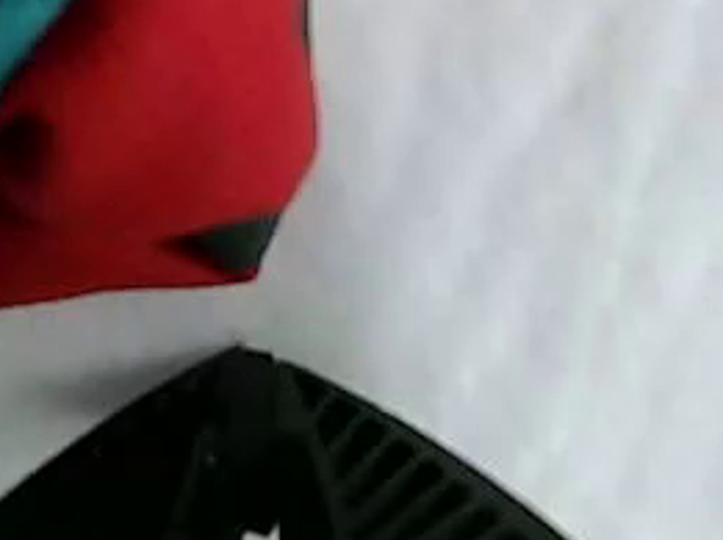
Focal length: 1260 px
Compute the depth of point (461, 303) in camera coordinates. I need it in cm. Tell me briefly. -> Roughly 11.9 centimeters from the viewpoint.
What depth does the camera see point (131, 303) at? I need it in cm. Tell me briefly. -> Roughly 12.0 centimeters.
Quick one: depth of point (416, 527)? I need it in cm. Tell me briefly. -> Looks like 10.2 centimeters.
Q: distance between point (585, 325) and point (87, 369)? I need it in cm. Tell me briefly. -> Close to 4.8 centimeters.
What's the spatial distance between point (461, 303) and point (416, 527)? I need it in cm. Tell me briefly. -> Roughly 2.5 centimeters in a straight line.
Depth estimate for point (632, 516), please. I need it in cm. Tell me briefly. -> Somewhere near 12.6 centimeters.
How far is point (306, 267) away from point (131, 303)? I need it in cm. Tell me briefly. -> Straight line: 1.7 centimeters.
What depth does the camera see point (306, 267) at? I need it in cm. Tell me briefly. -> 11.8 centimeters or so.
